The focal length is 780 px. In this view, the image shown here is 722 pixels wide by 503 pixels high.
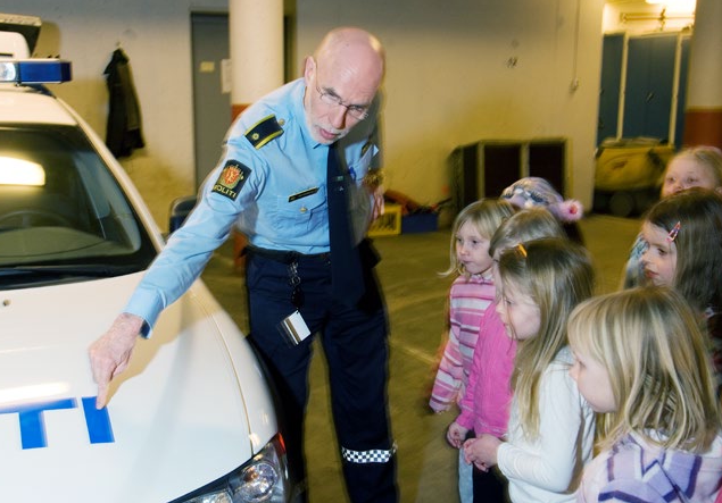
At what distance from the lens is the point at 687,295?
7.44ft

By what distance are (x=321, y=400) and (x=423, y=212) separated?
471 cm

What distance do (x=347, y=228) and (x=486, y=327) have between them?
1.68ft

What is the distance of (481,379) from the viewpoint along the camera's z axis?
2.24m

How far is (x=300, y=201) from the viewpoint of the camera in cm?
239

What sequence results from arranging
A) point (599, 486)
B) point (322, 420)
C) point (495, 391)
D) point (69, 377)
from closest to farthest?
point (599, 486) → point (69, 377) → point (495, 391) → point (322, 420)

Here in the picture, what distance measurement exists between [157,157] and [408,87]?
292 centimetres

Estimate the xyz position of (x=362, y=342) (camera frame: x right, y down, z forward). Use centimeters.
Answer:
(0, 31, 262)

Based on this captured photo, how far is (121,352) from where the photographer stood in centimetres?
179

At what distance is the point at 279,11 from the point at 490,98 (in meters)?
3.89

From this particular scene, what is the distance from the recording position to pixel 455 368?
2517 millimetres

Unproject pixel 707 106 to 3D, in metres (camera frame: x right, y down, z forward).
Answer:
(3.85, -1.62, 8.73)

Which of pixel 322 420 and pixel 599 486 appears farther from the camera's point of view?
pixel 322 420

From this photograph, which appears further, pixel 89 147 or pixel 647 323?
pixel 89 147

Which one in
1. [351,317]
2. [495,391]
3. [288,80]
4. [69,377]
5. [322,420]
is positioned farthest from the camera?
[288,80]

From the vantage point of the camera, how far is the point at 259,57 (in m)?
6.17

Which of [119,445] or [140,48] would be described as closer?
[119,445]

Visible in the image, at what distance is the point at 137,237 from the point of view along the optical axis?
2484mm

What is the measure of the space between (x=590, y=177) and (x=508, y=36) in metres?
2.11

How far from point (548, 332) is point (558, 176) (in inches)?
309

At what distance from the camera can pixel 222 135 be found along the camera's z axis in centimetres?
798

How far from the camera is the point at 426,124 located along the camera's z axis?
8919mm

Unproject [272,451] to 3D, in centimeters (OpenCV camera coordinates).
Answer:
(-21, 48, 185)
